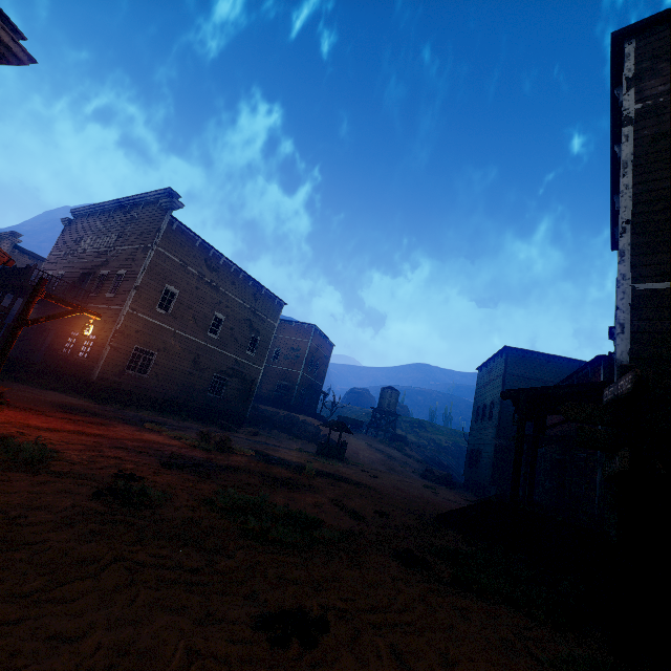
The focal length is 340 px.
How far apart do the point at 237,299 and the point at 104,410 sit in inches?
494

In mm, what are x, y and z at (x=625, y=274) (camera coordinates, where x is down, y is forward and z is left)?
(-1043, 5703, -4928)

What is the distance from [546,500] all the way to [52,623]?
70.3 ft

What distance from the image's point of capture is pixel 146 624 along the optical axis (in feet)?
7.84

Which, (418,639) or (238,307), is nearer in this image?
(418,639)

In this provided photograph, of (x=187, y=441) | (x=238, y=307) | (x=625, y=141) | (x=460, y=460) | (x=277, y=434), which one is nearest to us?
(x=625, y=141)

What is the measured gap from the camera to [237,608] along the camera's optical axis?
284 centimetres

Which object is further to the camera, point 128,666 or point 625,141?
point 625,141

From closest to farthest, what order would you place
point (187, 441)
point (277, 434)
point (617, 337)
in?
1. point (617, 337)
2. point (187, 441)
3. point (277, 434)

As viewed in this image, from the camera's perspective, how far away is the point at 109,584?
2.69 metres

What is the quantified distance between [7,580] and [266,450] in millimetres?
13052

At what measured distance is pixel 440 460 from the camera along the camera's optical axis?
141 ft

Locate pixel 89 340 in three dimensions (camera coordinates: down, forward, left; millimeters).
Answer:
(265, 18812, 13786)

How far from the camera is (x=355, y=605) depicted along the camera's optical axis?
337cm

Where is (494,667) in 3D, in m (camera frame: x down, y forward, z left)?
(2.72, 2.75, -1.30)

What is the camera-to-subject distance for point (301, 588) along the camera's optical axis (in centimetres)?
350

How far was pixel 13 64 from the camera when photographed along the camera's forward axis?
7879 mm

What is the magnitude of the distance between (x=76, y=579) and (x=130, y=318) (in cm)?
1865

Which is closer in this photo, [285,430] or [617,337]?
[617,337]

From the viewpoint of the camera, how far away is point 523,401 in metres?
8.45

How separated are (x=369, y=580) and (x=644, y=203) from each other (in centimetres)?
757

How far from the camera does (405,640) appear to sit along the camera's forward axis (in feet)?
9.59

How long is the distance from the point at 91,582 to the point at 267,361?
40.3 meters
